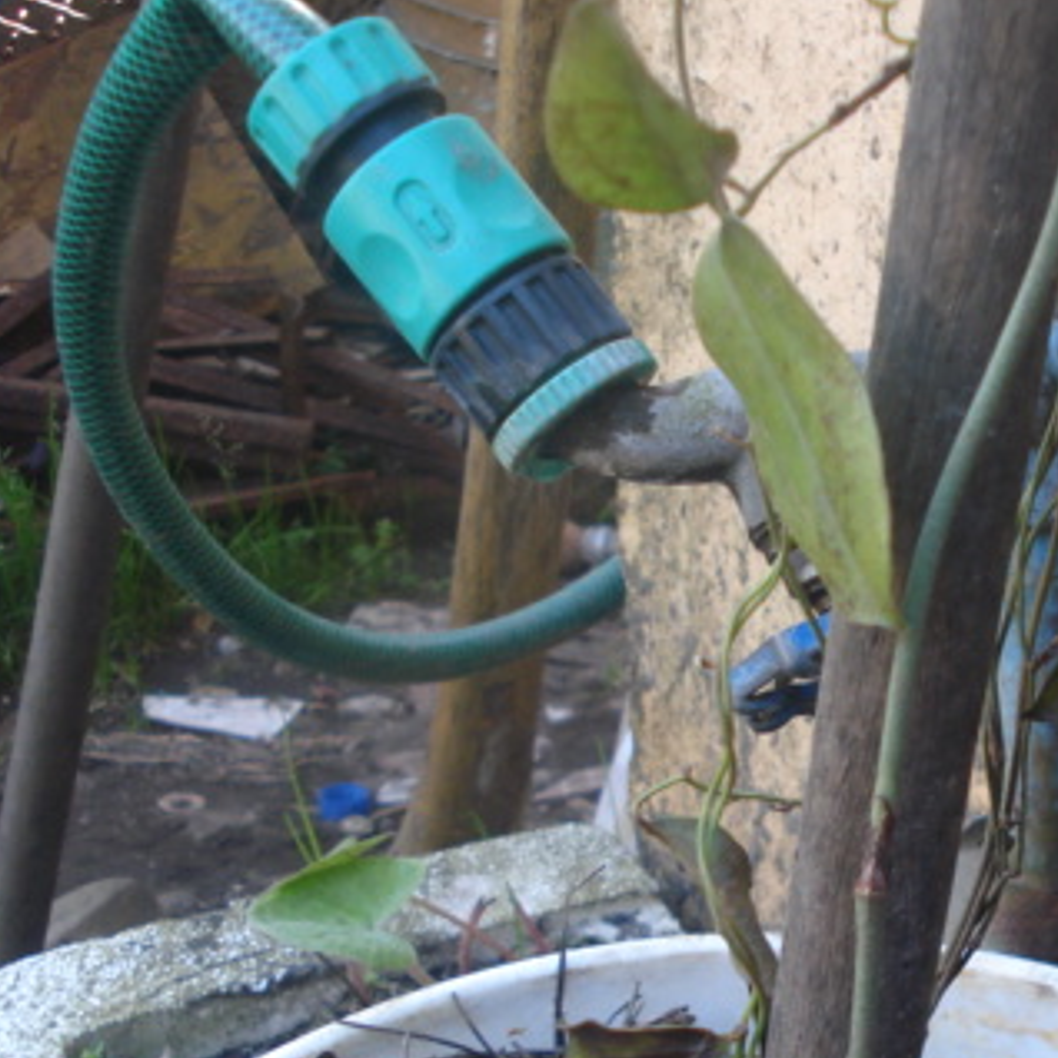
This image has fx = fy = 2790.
Estimate the real-world distance between pixel <976, 1019> and the teal hose connector at <444, 237>. Reply in plain English. Answer: Straight-line distance, pixel <976, 1019> to the teal hose connector at <444, 237>: 23 centimeters.
What's the camera's distance to pixel <783, 347>? Use a full sentence. Answer: The camera's distance to pixel <783, 347> comes out to 52 centimeters.
If I'm looking through this camera, how far away is the teal hose connector at <444, 237>? Use a full sentence. Answer: The estimated depth of the teal hose connector at <444, 237> from the camera is 58 centimeters.
Which sits in front relative to the camera, pixel <986, 274> or pixel <976, 1019>? Use a full sentence. Answer: Depth-wise, of pixel <986, 274> and pixel <976, 1019>, the nearer is pixel <986, 274>.
